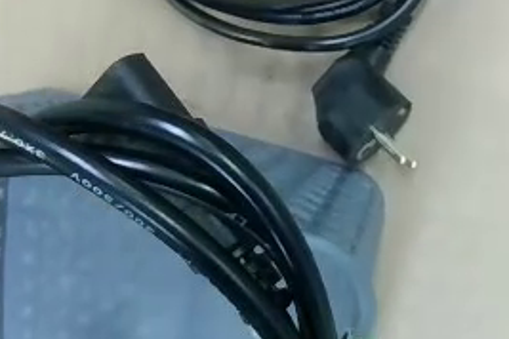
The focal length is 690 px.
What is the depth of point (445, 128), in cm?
30.7
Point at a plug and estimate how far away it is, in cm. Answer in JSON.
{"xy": [363, 109], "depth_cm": 28.3}
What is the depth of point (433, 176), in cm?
31.4
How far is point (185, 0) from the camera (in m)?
0.30
